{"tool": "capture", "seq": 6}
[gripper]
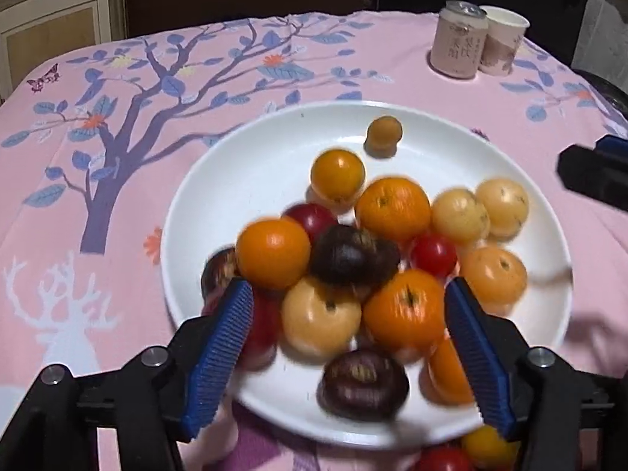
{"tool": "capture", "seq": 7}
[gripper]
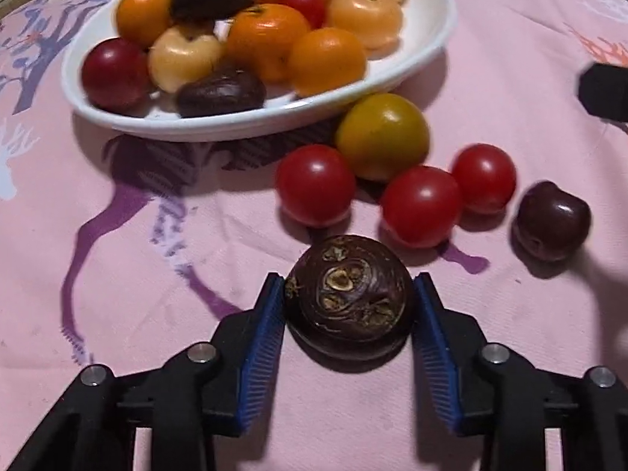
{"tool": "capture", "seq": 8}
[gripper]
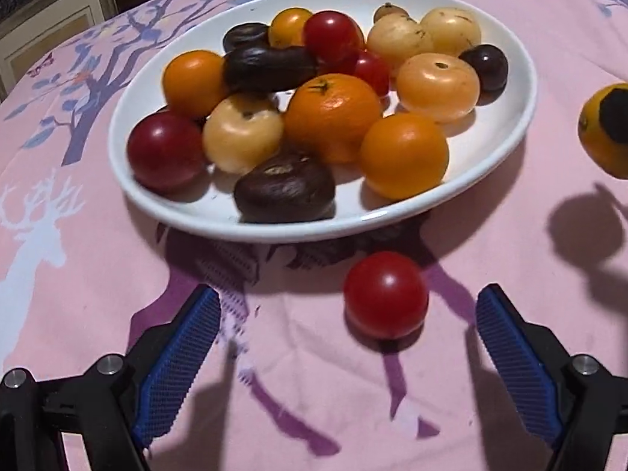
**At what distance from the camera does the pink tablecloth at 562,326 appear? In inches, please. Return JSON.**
{"answer_in": 5}

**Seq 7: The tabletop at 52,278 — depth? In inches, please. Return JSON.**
{"answer_in": 5}

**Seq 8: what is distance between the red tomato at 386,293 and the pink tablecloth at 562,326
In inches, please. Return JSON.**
{"answer_in": 3}

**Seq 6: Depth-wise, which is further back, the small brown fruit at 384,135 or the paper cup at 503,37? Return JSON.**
{"answer": "paper cup"}

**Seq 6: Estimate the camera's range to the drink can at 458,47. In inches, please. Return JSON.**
{"answer_in": 16}

